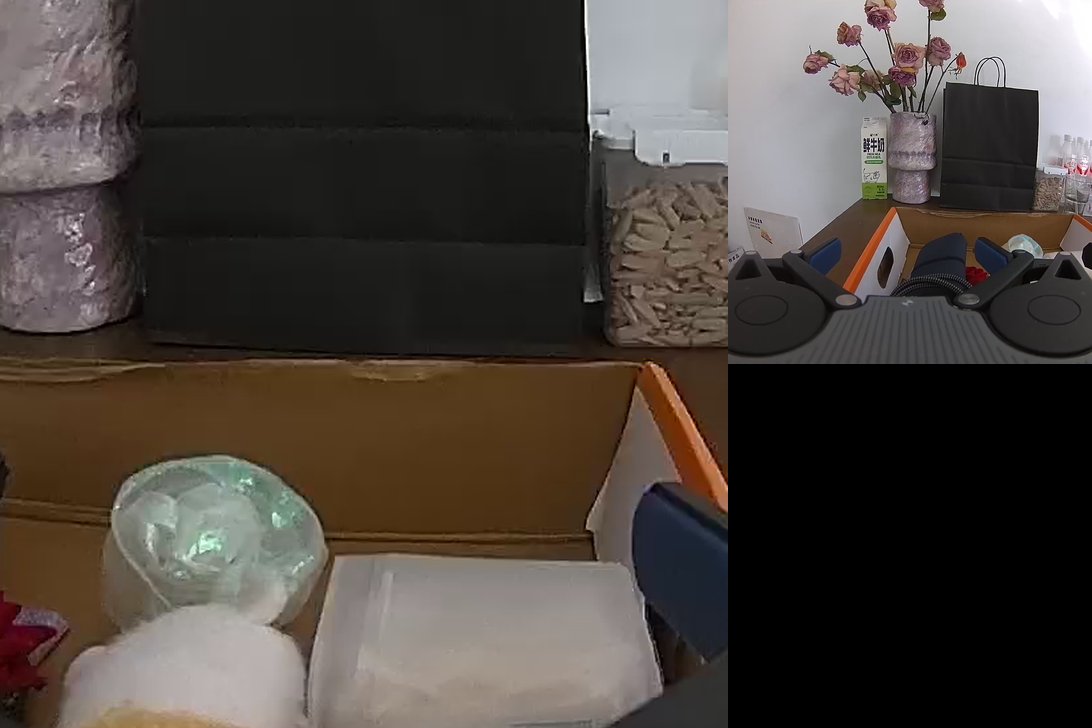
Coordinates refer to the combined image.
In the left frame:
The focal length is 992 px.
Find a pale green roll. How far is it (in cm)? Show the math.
Pixel: (215, 525)
Edge pixels: (104, 546), (325, 538)
Span in the image = √((325 - 104)² + (546 - 538)²) = 221 px
True span ≈ 6.4 cm
Depth = focal length · true span / span in the image = 992 · 6.4 / 221 = 28.7 cm
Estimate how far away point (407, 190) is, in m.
0.542
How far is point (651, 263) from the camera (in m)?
0.530
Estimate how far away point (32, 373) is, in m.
0.363
